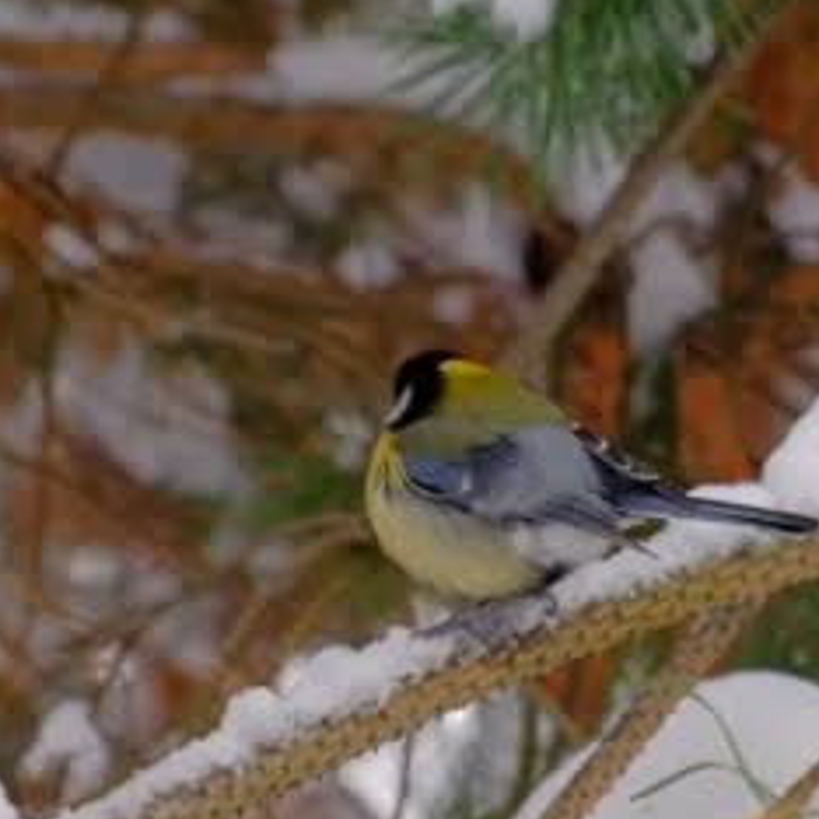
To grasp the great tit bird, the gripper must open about 63 millimeters.
